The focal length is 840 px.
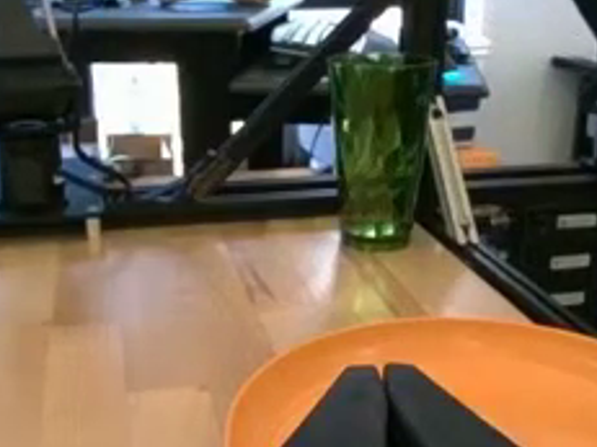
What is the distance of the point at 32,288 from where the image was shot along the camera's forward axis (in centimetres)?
65.1

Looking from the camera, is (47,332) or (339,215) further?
(339,215)

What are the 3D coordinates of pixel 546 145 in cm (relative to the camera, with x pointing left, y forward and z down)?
(-109.2, 370.6, -33.9)

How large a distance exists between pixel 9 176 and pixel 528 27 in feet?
10.362

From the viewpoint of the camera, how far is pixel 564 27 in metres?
3.576

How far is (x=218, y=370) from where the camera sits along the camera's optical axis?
20.62 inches

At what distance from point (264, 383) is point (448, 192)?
390mm

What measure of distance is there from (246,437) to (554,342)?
0.667 feet

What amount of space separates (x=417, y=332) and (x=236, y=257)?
25.1cm

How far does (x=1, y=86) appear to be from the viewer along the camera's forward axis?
705 mm

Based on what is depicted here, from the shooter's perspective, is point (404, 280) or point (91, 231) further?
point (91, 231)

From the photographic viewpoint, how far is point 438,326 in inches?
20.19

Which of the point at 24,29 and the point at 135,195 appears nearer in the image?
the point at 24,29

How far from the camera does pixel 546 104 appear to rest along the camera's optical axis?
3659 millimetres

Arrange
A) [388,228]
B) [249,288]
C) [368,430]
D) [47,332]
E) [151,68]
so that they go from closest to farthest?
[368,430], [47,332], [249,288], [388,228], [151,68]

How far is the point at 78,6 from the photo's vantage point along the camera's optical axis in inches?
50.50

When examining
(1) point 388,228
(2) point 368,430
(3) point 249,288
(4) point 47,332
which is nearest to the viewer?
(2) point 368,430

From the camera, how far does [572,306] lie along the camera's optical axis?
0.921 metres

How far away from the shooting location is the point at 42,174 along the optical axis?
2.502 ft

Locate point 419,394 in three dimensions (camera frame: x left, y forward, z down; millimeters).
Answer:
(-14, 94, 19)

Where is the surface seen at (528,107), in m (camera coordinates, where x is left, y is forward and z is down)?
(-0.995, 3.650, -0.501)

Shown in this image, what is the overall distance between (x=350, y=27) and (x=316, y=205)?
0.174m

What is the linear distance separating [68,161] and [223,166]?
0.171 metres
